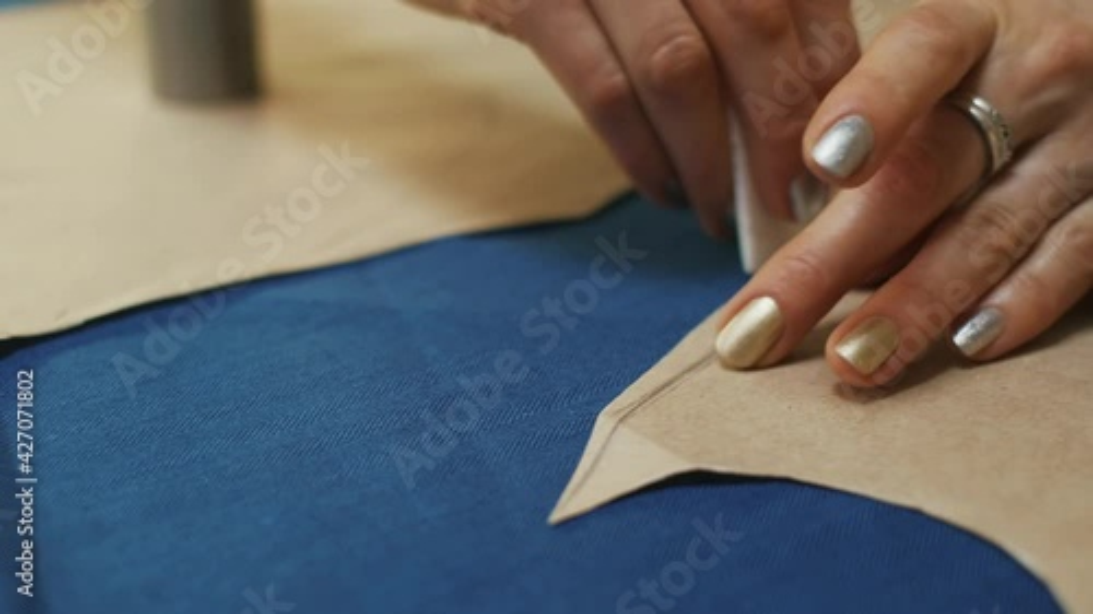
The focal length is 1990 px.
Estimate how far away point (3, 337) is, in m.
0.46
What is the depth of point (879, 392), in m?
0.44
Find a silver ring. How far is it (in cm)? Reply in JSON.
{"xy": [986, 130], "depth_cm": 45.7}
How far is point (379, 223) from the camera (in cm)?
54.4
